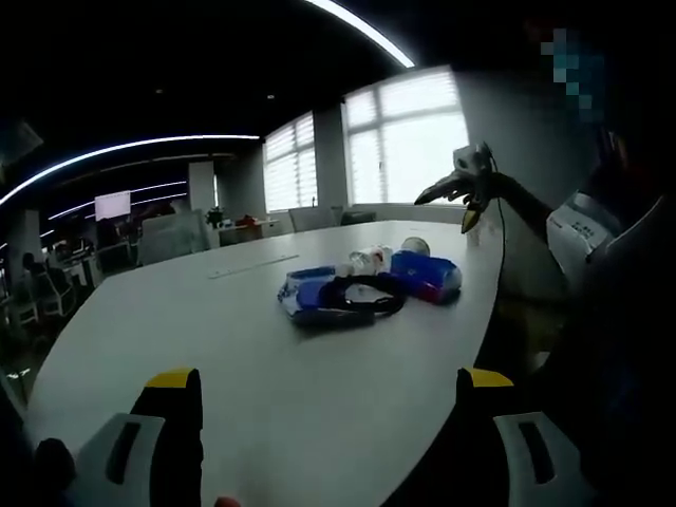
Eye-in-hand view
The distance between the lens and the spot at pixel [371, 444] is 11 cm.
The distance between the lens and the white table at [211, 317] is 31 cm.
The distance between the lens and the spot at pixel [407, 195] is 254 cm.
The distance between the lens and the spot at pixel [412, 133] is 225 cm.
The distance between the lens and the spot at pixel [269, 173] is 448 cm.
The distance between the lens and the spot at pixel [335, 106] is 282 cm.
